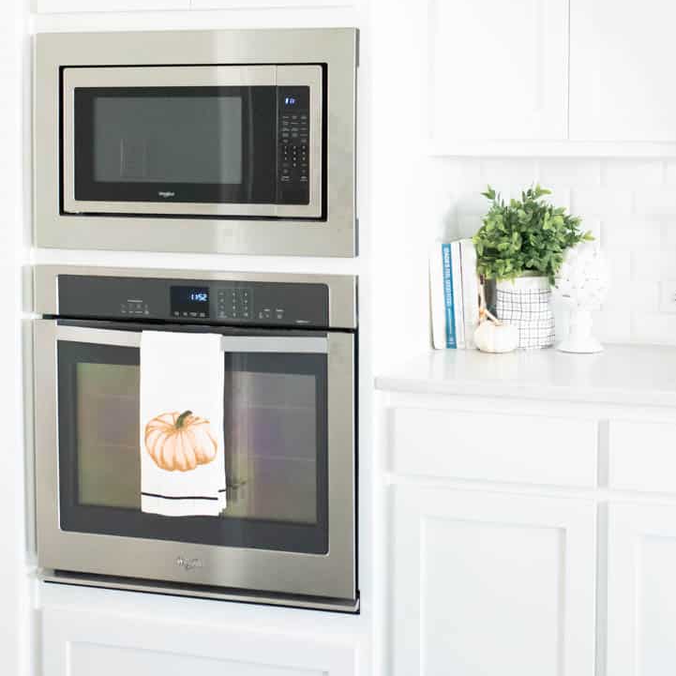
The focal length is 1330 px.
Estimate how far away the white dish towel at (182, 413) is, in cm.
284.6
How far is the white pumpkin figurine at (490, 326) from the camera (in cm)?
305.1
